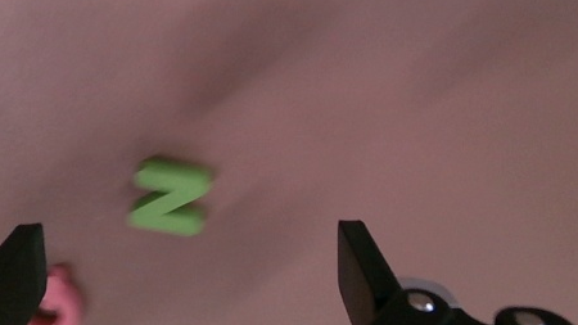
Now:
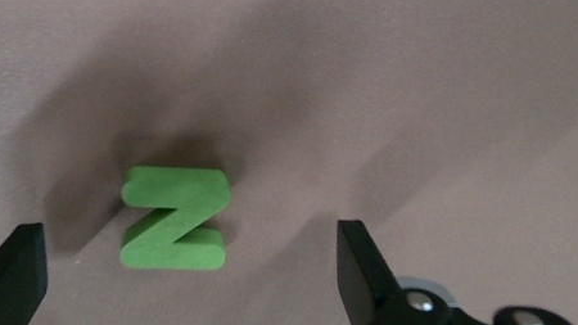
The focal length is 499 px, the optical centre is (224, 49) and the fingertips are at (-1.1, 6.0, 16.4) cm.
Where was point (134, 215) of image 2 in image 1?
[139, 192]
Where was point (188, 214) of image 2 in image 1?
[177, 197]
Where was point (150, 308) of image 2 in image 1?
[145, 256]
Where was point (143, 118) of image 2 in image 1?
[172, 110]
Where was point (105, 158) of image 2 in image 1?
[136, 142]
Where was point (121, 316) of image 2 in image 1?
[124, 258]
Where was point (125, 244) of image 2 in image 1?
[130, 212]
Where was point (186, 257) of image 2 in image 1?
[172, 224]
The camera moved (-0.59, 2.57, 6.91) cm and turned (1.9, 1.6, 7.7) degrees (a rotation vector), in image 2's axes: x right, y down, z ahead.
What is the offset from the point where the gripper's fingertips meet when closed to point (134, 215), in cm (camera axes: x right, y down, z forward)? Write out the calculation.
Same point in image 1: (139, 192)
Lens distortion: small, but there's too little parallax to triangulate reliably
Estimated depth ≈ 15.1 cm
Right of the camera = (x - centre x) · depth / focal length = (134 - 224) · 15.1 / 499 = -2.7 cm
Down from the camera = (y - centre y) · depth / focal length = (215 - 49) · 15.1 / 499 = 5.0 cm
From the fingertips = (right, down, depth) - fingertips = (-2.7, 5.0, 15.1) - (-1.1, 6.0, 16.4) = (-1.6, -1.0, -1.3) cm
Would the fingertips close on that exact spot? maybe
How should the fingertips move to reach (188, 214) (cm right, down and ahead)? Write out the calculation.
Same point in image 1: (177, 197)
Lens distortion: small
Corrected for the turn = (177, 197) rotated by (-1.9, -1.6, -7.7) degrees = (184, 222)
Shift in y = 222 - 214 = 8 px, too small to triangulate
Estimated depth ≈ 14.1 cm
Right of the camera = (x - centre x) · depth / focal length = (188 - 224) · 14.1 / 499 = -1.0 cm
Down from the camera = (y - centre y) · depth / focal length = (214 - 49) · 14.1 / 499 = 4.7 cm
From the fingertips = (right, down, depth) - fingertips = (-1.0, 4.7, 14.1) - (-1.1, 6.0, 16.4) = (0.1, -1.3, -2.3) cm
Would the fingertips close on that exact spot? maybe
